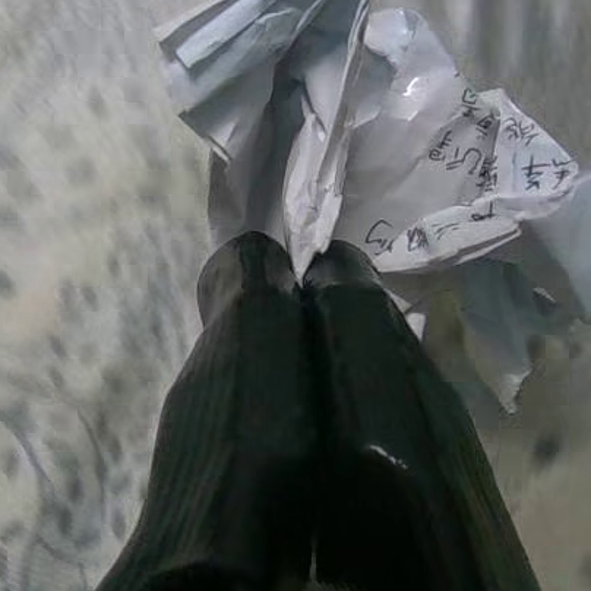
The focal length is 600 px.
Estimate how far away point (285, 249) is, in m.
0.102
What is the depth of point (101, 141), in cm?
12.9
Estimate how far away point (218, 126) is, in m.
0.105
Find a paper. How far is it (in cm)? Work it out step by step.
Location: (344, 125)
Edges: (174, 23), (590, 321)
Span in pixels = √((590 - 174)² + (321 - 23)²) = 512 px
Real span ≈ 9.0 cm
Depth = focal length × real span / span in pixels = 600 × 9.0 / 512 = 10.5 cm
